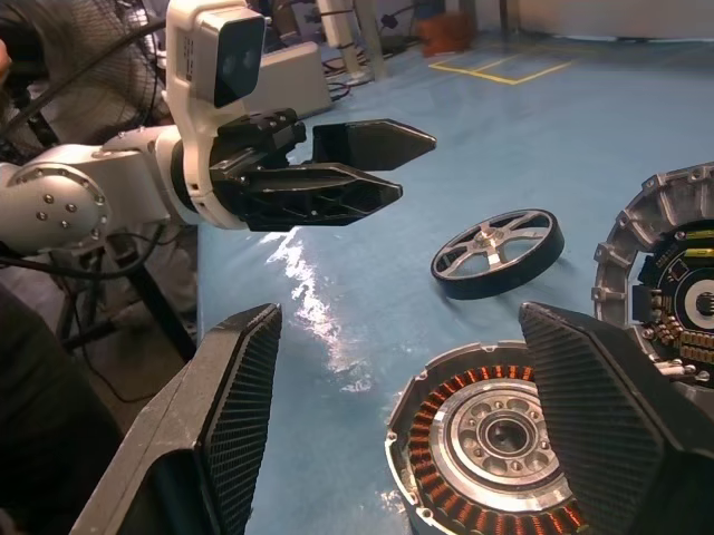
Which has the larger depth value, the spot at pixel 123,456 or the spot at pixel 442,358?

spot at pixel 442,358

Which has the larger depth value, the spot at pixel 411,461 or the spot at pixel 428,197?

spot at pixel 428,197

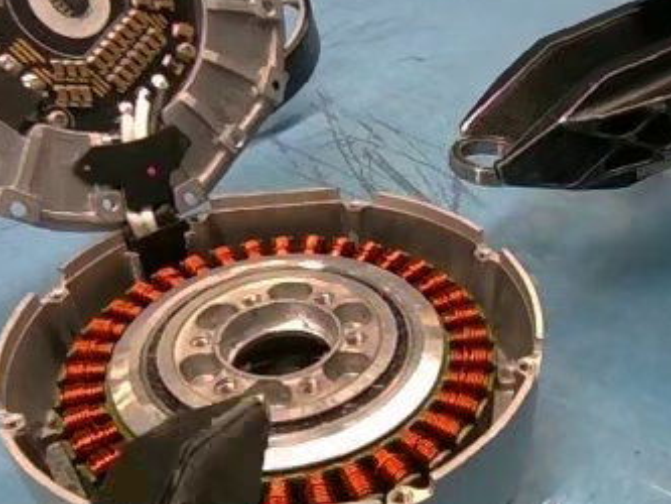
Which has the larger depth value, the spot at pixel 573,472 or the spot at pixel 315,33?

spot at pixel 315,33

Which has the larger depth value, the spot at pixel 508,470 or the spot at pixel 198,37?

spot at pixel 198,37

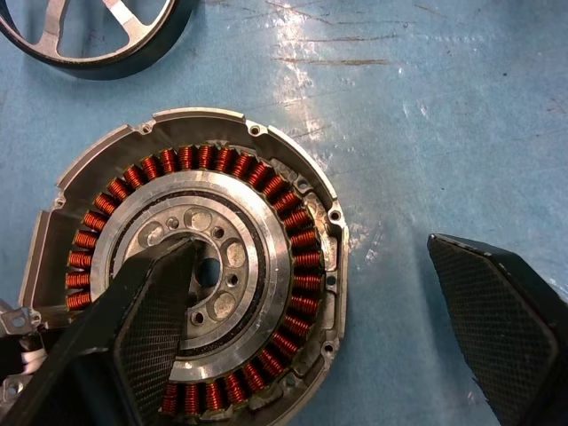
Which has the larger depth value, the spot at pixel 458,223 or the spot at pixel 444,235?

spot at pixel 458,223

